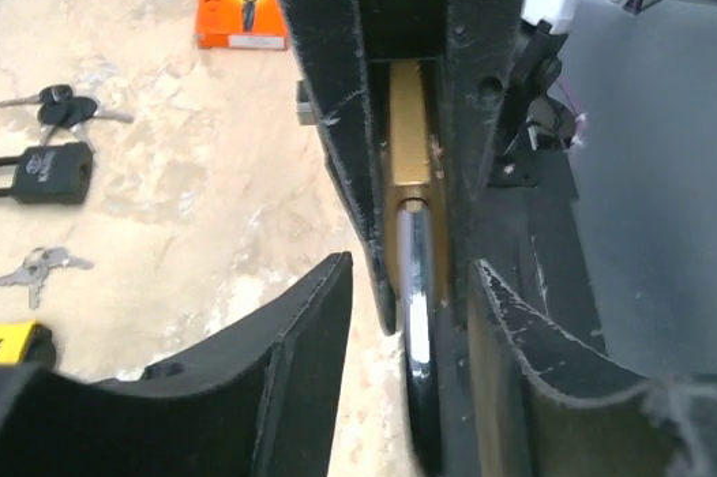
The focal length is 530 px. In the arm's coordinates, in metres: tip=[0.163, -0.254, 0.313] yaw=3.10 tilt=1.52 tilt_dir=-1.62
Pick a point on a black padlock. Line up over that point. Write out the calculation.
Black padlock: pixel (53, 173)
Going straight down, the gripper lands at: (407, 269)
Error right in the picture ≈ -0.276 m
Error up in the picture ≈ 0.212 m
Picture right, in the arm's axes = (cos(yaw), sin(yaw)) = (cos(3.10), sin(3.10)) = (-0.999, 0.042)
Picture up, in the arm's axes = (-sin(yaw), cos(yaw)) = (-0.042, -0.999)
Move = error right × picture right + error up × picture up = -0.276 × (-0.999, 0.042) + 0.212 × (-0.042, -0.999) = (0.267, -0.223) m
Goal = tip + move = (0.163, -0.254) + (0.267, -0.223) = (0.430, -0.477) m
Distance to move = √(0.267² + (-0.223)²) = 0.348 m
Lined up before moving (within 0.02 m)? 0.348 ≥ 0.02, so no
